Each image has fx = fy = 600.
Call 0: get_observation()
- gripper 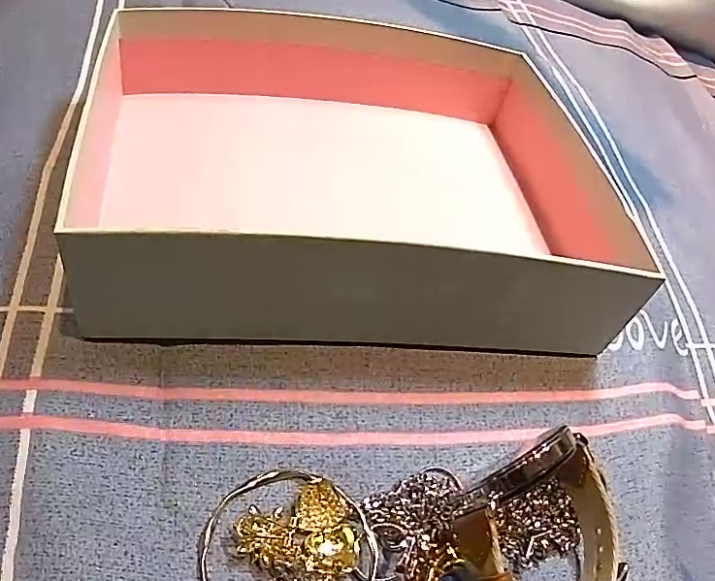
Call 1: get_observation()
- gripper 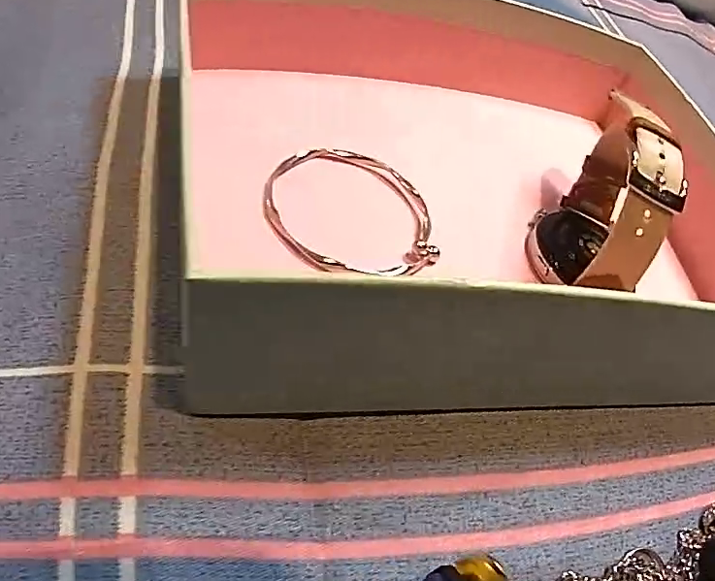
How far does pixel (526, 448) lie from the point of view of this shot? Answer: 15.0 cm.
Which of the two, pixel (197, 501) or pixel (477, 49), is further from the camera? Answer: Pixel (477, 49).
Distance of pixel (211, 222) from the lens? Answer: 16.7 cm.
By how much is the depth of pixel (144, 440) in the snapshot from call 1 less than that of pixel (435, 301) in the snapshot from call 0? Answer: 6.5 cm.
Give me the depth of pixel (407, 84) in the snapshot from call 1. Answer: 23.9 cm.
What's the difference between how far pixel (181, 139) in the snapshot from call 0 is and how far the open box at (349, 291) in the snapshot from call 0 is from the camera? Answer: 7.1 cm.
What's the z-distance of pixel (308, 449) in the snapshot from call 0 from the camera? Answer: 17.6 cm.
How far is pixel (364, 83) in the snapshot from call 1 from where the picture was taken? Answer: 23.1 cm.
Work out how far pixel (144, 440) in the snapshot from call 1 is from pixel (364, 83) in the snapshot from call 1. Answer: 16.8 cm.
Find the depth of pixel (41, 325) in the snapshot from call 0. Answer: 17.7 cm.
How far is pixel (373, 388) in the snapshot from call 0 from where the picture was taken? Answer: 19.5 cm.
